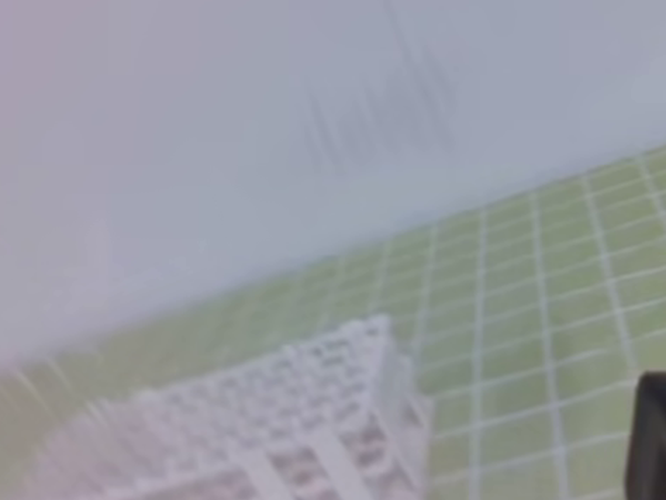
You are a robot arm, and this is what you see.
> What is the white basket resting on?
The white basket is on the green surface with pale grid lines.
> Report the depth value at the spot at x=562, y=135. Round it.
about 78 cm
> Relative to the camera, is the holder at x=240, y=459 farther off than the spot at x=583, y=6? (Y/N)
N
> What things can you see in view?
White slotted basket, green gridded surface, pale wall-like surface, dark object at the edge
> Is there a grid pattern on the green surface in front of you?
Yes, there is.
